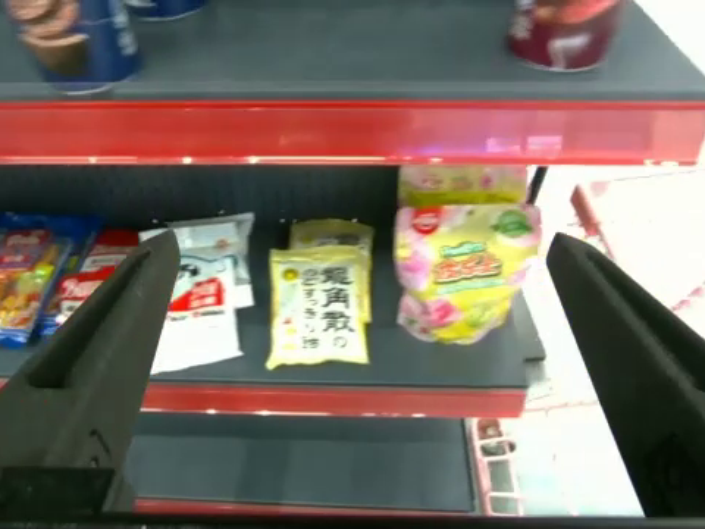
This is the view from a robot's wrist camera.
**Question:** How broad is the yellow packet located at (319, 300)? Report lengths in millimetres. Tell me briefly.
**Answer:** roughly 118mm

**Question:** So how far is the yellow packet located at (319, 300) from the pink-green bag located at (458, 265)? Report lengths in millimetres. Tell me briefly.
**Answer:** It comes to 200mm.

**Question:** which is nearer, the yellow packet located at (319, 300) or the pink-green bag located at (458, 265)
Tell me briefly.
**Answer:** The nearer one is the pink-green bag.

